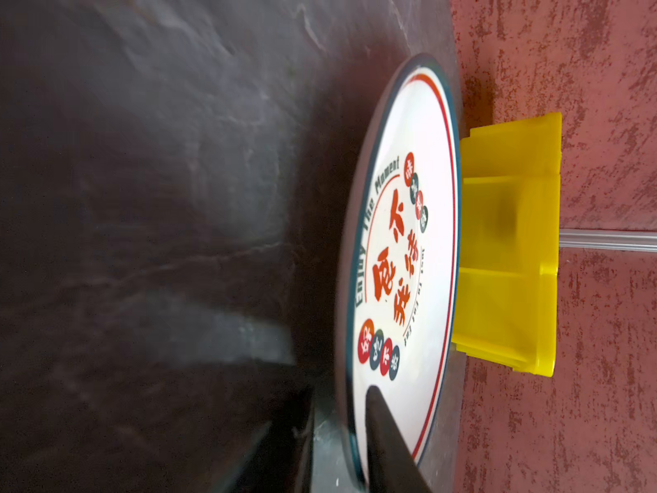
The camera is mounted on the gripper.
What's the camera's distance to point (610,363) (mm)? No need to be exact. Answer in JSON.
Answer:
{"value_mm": 562}
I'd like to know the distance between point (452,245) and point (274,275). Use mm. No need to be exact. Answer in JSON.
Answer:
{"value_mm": 191}
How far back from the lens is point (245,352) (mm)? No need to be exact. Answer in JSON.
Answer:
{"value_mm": 75}
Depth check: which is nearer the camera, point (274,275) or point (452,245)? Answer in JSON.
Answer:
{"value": "point (274,275)"}
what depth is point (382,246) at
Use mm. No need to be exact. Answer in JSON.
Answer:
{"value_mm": 138}
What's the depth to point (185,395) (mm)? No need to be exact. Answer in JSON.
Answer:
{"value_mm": 62}
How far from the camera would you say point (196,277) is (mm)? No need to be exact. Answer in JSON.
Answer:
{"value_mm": 62}
